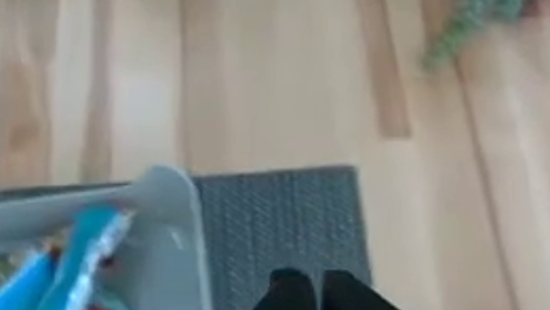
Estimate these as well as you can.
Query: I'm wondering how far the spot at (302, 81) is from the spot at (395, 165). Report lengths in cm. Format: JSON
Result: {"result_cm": 9.6}
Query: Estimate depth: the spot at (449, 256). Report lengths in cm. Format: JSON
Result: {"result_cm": 47.0}
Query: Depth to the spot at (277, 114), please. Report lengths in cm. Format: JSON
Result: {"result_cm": 51.4}
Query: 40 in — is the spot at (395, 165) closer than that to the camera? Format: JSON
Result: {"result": true}
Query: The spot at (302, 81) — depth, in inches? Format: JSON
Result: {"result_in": 20.8}
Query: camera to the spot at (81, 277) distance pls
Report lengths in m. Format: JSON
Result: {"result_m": 0.386}
